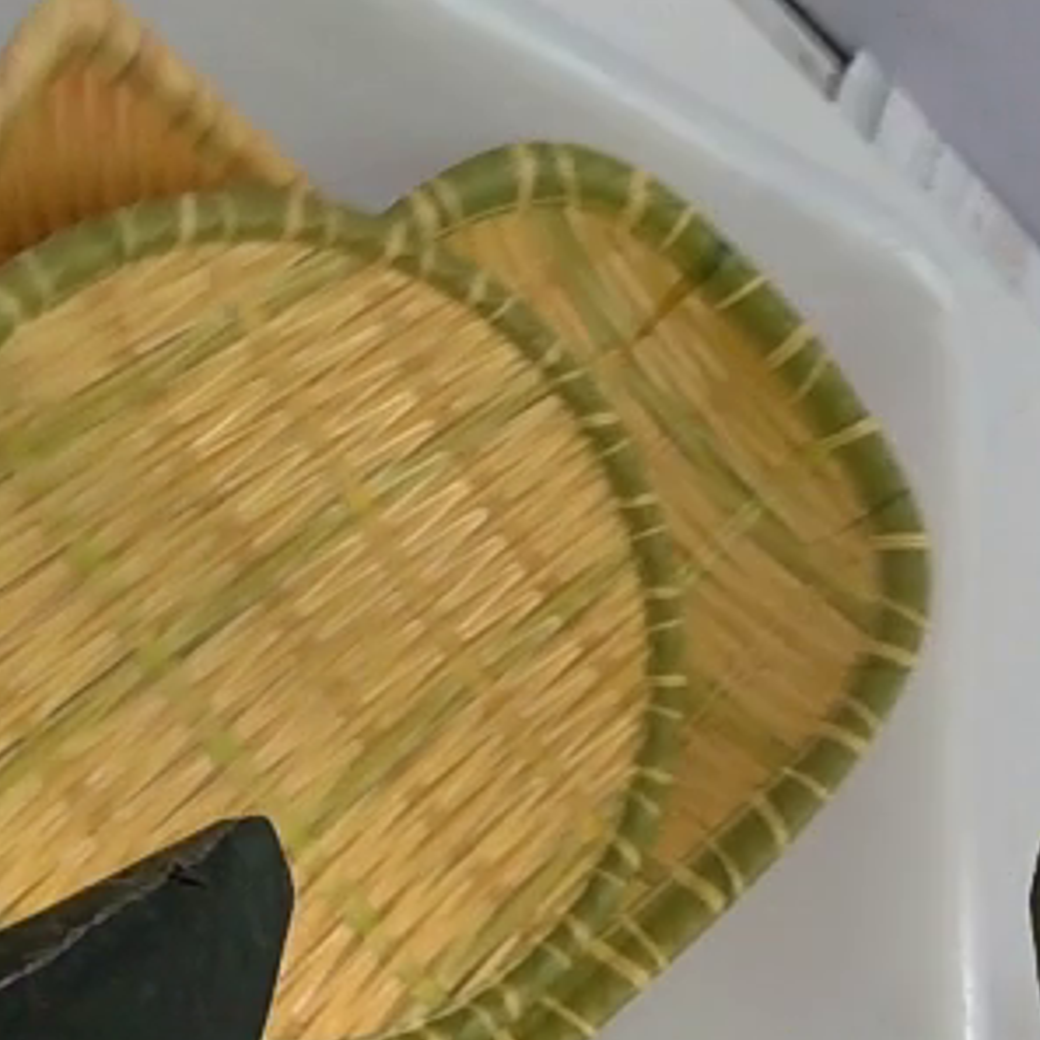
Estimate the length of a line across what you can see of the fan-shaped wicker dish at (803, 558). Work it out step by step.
Actual size ≈ 16.6 cm
Opposite edges: (603, 157), (774, 854)
Apparent size = √((774 - 603)² + (854 - 157)²) = 718 px
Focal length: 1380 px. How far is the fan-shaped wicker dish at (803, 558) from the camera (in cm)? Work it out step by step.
Depth = focal length × actual size / apparent size = 1380 × 16.6 / 718 = 31.9 cm
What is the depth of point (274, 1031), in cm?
26.6
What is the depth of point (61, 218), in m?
0.254
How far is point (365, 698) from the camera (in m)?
0.289
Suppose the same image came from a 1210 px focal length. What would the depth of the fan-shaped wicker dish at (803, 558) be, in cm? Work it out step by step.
Depth = focal length × actual size / apparent size = 1210 × 16.6 / 718 = 28.0 cm
